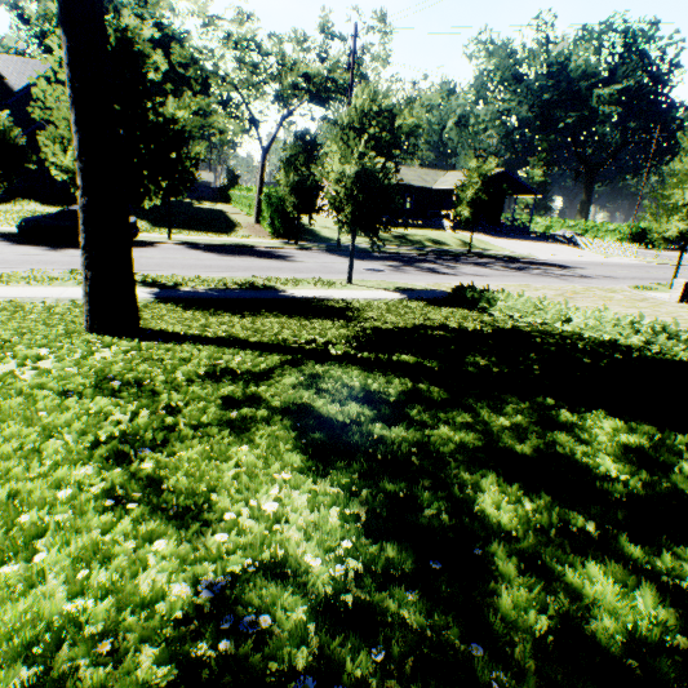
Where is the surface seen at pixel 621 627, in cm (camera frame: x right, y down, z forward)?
(119, 121, 184)

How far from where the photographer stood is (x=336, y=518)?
8.23ft

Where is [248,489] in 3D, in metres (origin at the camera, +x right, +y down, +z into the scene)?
(-0.60, 0.91, 2.66)

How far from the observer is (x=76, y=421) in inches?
135

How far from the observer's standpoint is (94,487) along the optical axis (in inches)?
106

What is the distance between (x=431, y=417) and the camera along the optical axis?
3.74 m

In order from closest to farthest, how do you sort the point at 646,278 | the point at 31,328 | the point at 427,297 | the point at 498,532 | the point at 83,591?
the point at 83,591 → the point at 498,532 → the point at 31,328 → the point at 427,297 → the point at 646,278

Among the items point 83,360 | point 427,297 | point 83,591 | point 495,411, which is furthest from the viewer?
point 427,297

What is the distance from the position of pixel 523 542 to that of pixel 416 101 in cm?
7174

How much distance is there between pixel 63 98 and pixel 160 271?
6025 mm

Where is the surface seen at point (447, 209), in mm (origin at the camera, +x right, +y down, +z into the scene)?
(14538, -19071, 57267)

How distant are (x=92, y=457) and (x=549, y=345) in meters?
6.59

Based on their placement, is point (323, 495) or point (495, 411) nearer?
point (323, 495)

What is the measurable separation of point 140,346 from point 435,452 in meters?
4.88

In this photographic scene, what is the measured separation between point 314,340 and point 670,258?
49.0 meters

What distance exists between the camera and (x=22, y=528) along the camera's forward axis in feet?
7.39

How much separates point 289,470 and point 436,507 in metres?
1.02

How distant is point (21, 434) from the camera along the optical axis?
324 cm

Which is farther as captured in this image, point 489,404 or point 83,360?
point 83,360

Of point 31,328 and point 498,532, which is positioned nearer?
point 498,532

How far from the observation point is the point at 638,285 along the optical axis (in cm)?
2040

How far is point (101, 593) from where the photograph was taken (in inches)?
74.7

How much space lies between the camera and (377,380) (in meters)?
4.81
